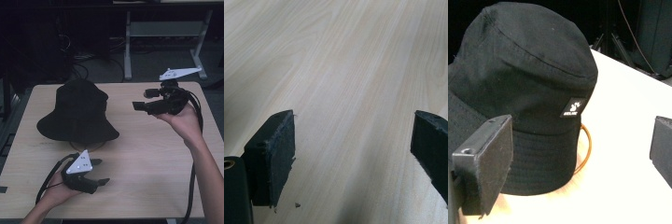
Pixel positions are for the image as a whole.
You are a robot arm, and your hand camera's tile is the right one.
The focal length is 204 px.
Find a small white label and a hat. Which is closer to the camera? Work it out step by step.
Small white label: at (572, 108), depth ≈ 24.6 cm
Hat: at (523, 79), depth ≈ 19.3 cm
Compare the depths: 19.3 < 24.6
Closer to the camera: hat
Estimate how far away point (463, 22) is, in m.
0.97
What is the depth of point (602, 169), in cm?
34.3
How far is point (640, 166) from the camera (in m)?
0.34
